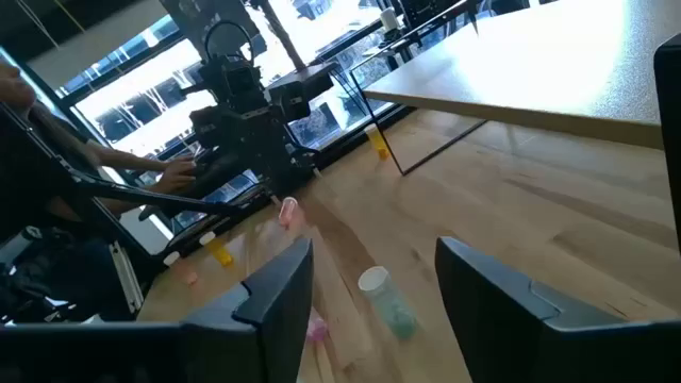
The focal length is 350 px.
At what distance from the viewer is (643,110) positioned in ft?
0.491

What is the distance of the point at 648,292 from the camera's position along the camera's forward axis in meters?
0.235

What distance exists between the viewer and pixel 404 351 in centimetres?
28.8

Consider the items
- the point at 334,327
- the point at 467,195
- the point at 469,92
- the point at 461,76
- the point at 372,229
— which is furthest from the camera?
the point at 372,229

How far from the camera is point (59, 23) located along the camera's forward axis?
2940 millimetres

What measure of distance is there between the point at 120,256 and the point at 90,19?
3356 millimetres

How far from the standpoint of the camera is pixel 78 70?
3.071 m

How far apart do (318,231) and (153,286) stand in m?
0.395

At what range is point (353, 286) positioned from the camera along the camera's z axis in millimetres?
386

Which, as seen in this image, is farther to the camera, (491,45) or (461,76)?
(491,45)

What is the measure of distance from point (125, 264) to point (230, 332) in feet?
2.515

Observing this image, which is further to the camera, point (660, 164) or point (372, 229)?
point (372, 229)

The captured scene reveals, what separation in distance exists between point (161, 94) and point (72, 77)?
2.374 ft

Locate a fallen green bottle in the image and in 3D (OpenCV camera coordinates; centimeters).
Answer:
(387, 300), at (3.3, 9.0, 28.5)

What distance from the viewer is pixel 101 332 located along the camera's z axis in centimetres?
3.5

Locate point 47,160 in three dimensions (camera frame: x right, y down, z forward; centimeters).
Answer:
(-54.9, -5.9, 62.2)

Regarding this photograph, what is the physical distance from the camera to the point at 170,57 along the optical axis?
3.223 metres

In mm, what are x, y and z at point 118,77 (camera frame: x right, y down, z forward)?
(-2129, -1067, 3164)
